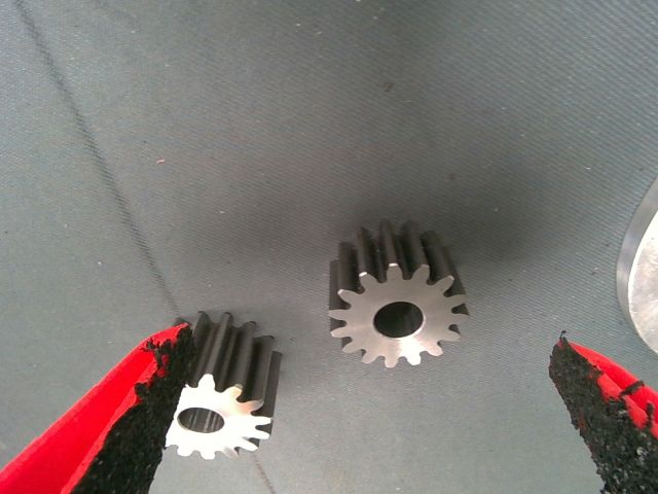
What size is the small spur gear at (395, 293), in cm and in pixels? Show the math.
True size ≈ 4.0 cm
Edge pixels: (330, 299), (462, 287)
Size in the image = sqrt((462 - 330)^2 + (299 - 287)^2) = 133 px
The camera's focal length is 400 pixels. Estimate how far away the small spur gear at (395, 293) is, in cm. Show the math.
Depth = focal length * true size / size in the image = 400 * 4.0 / 133 = 12.0 cm
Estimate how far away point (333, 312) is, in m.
0.12
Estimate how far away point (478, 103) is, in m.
0.11
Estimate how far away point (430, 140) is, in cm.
11.9
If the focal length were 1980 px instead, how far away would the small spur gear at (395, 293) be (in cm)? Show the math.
Depth = focal length * true size / size in the image = 1980 * 4.0 / 133 = 59.5 cm
